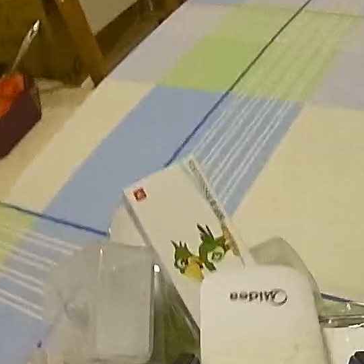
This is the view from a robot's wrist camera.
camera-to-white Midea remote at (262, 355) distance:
13.0cm
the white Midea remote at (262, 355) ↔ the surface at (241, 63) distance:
36.8cm
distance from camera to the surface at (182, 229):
22.4cm
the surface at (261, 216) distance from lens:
32.2cm
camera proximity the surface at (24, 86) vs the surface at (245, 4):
the surface at (245, 4)
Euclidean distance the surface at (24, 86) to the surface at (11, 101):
4.3cm
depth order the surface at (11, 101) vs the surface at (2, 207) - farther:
the surface at (11, 101)
